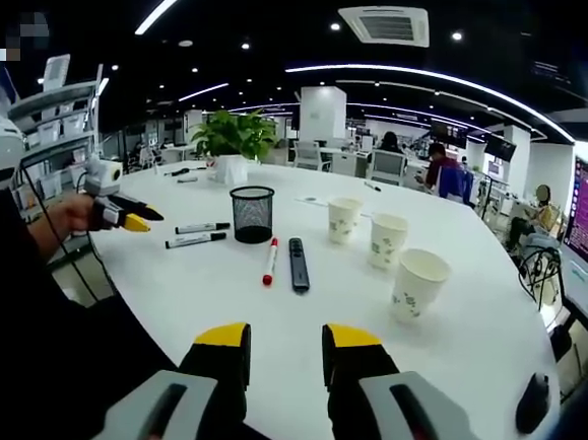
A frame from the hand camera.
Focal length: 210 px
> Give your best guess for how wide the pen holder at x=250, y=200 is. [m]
I'd put it at 0.074 metres.
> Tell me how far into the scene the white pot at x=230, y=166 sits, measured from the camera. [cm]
That's 87.2 centimetres.
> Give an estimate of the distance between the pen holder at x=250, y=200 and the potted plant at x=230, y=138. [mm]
They're about 523 millimetres apart.
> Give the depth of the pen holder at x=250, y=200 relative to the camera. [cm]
38.8 centimetres or so.
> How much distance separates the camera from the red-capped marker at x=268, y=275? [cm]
Roughly 31.4 centimetres.
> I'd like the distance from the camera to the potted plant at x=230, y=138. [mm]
The depth is 785 millimetres.
